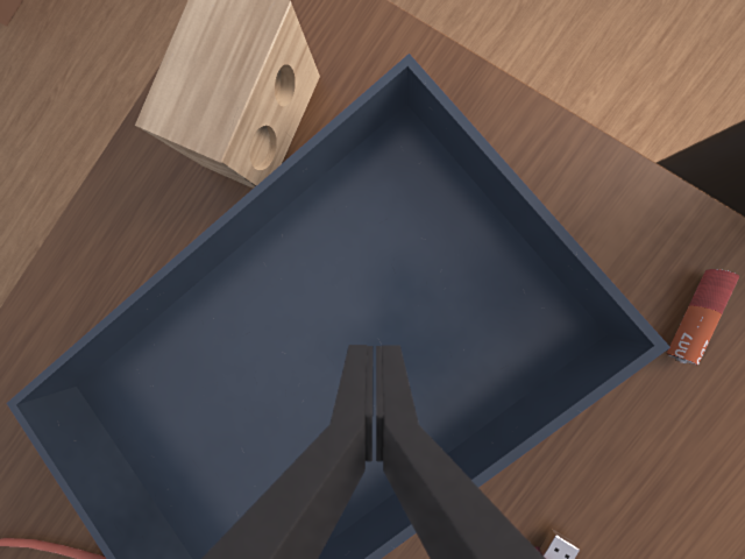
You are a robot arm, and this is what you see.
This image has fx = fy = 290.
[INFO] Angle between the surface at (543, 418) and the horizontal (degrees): 89
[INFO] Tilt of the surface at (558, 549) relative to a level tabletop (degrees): 0
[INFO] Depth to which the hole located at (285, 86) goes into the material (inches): 0.3
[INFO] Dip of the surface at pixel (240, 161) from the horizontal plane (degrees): 90
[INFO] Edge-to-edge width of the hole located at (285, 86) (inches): 0.7
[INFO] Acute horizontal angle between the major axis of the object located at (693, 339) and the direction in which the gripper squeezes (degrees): 66
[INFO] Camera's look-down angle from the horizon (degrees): 84
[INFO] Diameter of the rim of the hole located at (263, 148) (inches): 0.8
